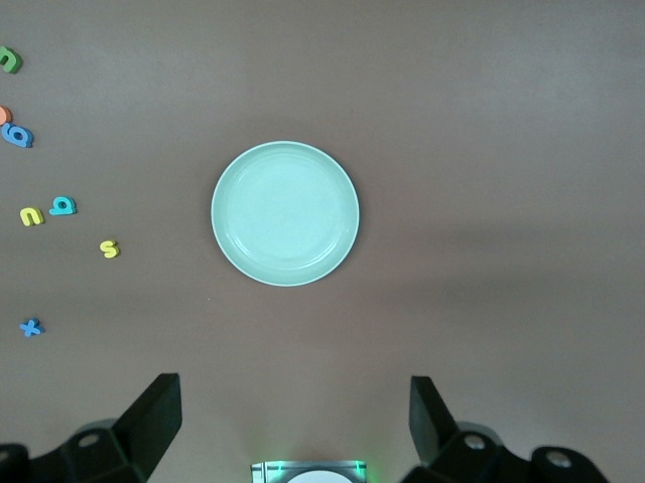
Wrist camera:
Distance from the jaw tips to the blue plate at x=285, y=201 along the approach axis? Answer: 386 millimetres
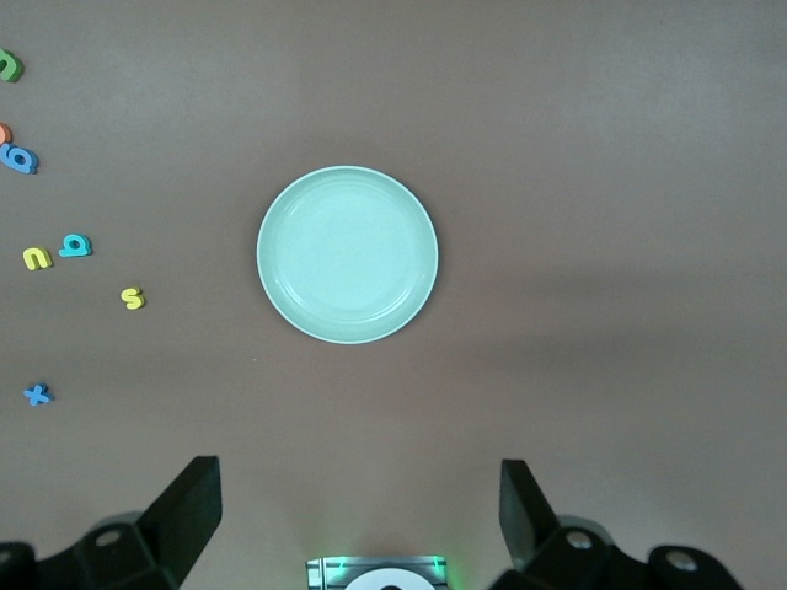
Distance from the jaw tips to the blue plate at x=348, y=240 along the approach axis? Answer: 385 millimetres
